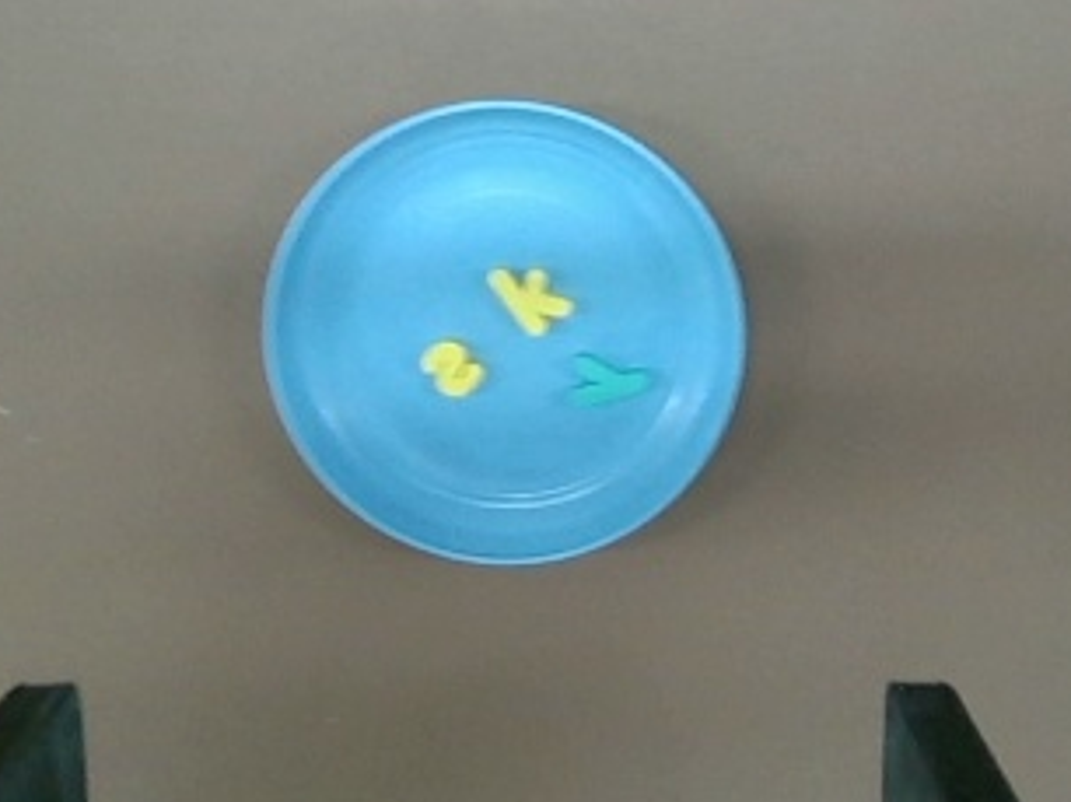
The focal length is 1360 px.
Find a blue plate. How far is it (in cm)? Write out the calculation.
Location: (505, 327)
Edge pixels: (264, 332), (743, 332)
Apparent size = 743 − 264 = 479 px
Real size ≈ 19.8 cm
Distance = focal length × real size / apparent size = 1360 × 19.8 / 479 = 56.2 cm
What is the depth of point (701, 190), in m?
0.577
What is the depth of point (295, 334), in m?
0.567
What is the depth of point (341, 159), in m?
0.577
